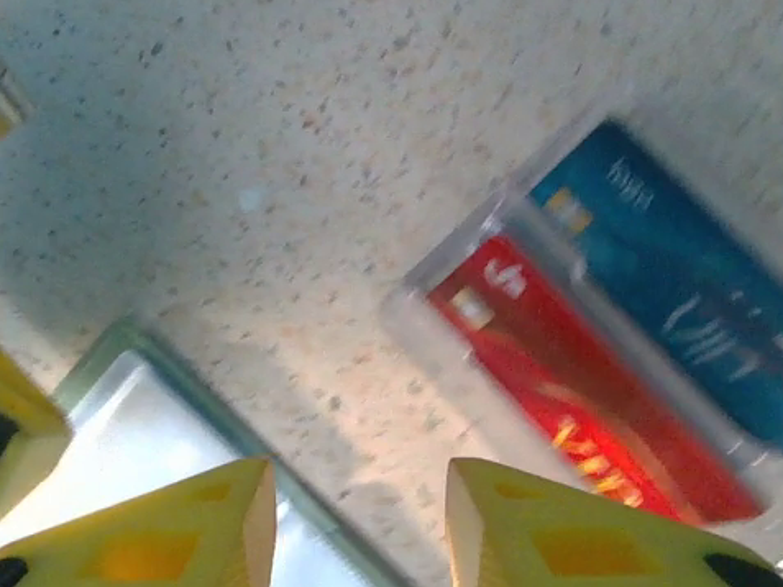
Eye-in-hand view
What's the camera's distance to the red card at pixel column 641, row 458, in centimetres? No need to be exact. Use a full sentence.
Looking through the camera, the red card at pixel column 641, row 458 is about 15 cm away.
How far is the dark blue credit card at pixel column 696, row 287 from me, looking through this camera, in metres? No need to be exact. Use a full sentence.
From the viewpoint of this photo, the dark blue credit card at pixel column 696, row 287 is 0.14 m away.
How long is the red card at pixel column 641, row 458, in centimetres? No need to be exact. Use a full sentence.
The length of the red card at pixel column 641, row 458 is about 8 cm.
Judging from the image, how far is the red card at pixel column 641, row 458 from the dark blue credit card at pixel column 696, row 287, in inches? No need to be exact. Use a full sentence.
The real-world distance between the red card at pixel column 641, row 458 and the dark blue credit card at pixel column 696, row 287 is approximately 2 in.
